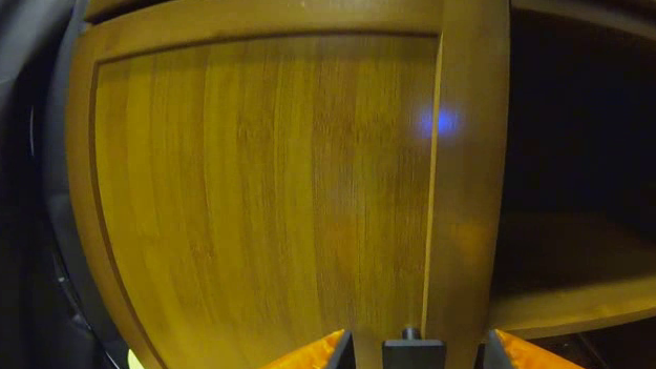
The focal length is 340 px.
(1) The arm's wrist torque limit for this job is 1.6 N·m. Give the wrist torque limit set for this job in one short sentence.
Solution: The wrist torque limit is 1.6 N·m.
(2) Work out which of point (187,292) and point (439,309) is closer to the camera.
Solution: Measured from the camera, the closer of point (187,292) and point (439,309) is point (439,309).
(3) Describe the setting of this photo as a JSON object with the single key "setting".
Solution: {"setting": "in front of a wooden cabinet"}
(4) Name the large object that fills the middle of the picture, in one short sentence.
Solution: It is a wooden cabinet door with a framed panel.
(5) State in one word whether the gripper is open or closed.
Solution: Open
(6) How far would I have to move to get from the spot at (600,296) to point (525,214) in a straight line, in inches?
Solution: The vector from the spot at (600,296) to point (525,214) has a length of 8.6 in.
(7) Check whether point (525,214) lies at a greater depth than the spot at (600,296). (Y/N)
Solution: Y
